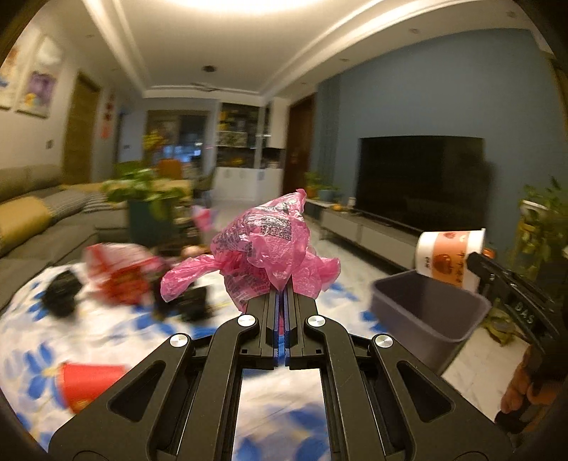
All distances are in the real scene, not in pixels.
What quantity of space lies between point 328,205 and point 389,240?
3.555 ft

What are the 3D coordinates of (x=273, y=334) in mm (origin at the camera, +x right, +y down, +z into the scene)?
(-3, 42, 76)

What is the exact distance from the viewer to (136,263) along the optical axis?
0.986 feet

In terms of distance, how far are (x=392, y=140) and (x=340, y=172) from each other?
110.7 cm

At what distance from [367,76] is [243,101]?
128.13 inches

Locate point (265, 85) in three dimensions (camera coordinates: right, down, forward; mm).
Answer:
(-348, -2979, 3872)

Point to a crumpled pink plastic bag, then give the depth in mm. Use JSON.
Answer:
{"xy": [265, 245], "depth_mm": 110}

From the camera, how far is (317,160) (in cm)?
336.1

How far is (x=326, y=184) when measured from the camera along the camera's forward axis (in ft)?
10.416

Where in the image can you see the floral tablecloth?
(107, 340)

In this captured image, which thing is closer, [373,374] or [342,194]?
[373,374]

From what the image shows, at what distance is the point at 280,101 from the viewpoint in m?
4.205

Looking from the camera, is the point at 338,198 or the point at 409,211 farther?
the point at 338,198

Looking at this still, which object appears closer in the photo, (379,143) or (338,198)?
(379,143)

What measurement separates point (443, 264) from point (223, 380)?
229 mm

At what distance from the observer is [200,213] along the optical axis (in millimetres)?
2119

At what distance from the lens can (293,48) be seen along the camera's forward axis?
2337 mm

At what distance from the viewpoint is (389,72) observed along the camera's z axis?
1760 millimetres

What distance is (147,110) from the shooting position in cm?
370.8
